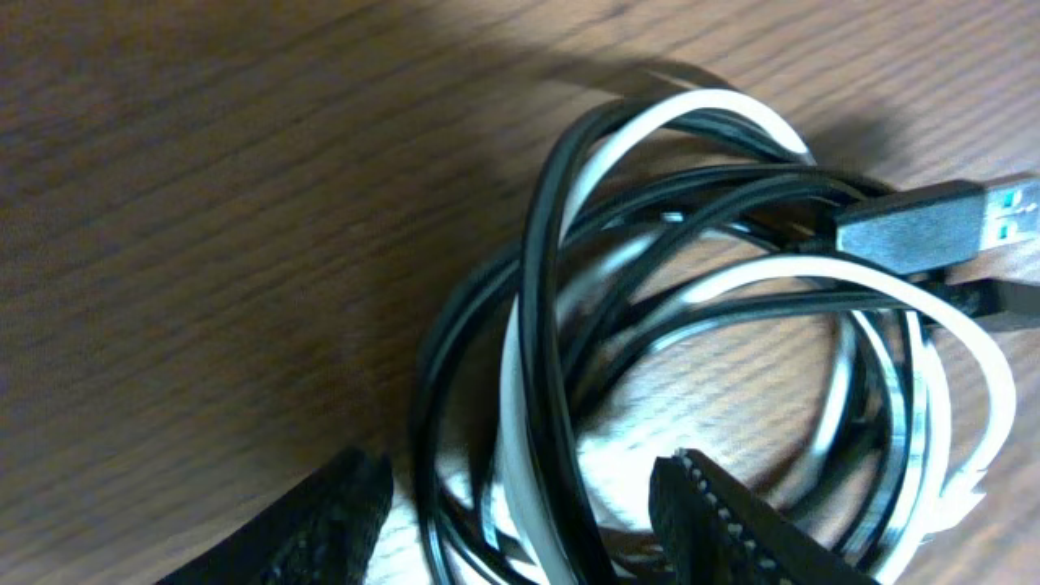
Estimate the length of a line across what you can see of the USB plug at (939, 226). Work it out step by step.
Physical size ≈ 1.5 cm
Edges: (931, 185), (947, 265)
Size in the image = √((947 − 931)² + (265 − 185)²) = 82 px
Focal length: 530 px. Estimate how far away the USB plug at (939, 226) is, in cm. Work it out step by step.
Distance from the camera = focal length × physical size / size in the image = 530 × 1.5 / 82 = 9.7 cm
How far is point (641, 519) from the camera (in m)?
0.117
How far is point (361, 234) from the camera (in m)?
0.094
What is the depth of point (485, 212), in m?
0.098
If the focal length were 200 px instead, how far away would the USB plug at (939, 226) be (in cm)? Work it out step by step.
Distance from the camera = focal length × physical size / size in the image = 200 × 1.5 / 82 = 3.7 cm
